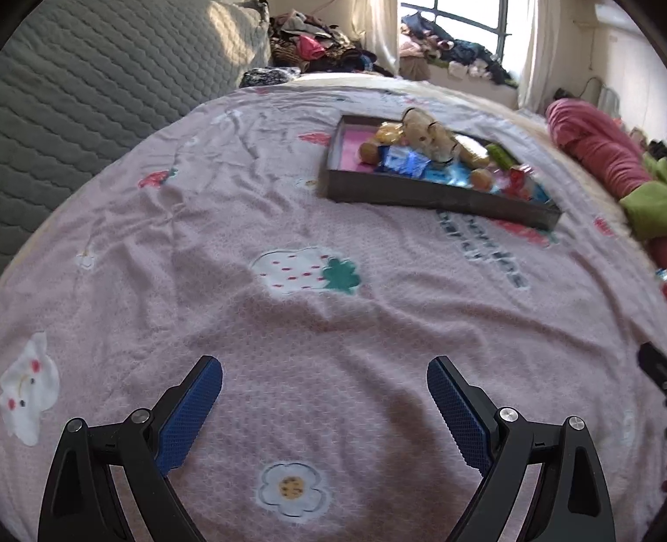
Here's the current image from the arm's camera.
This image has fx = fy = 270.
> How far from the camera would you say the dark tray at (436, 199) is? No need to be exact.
About 26 cm.
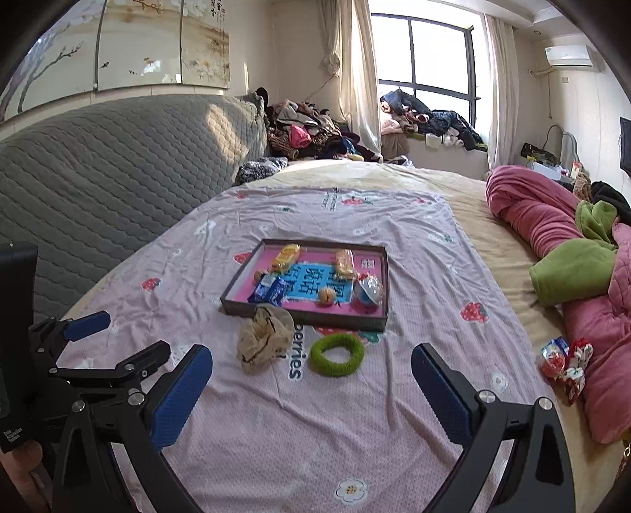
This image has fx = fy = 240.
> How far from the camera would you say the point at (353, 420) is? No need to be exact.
About 26 cm.
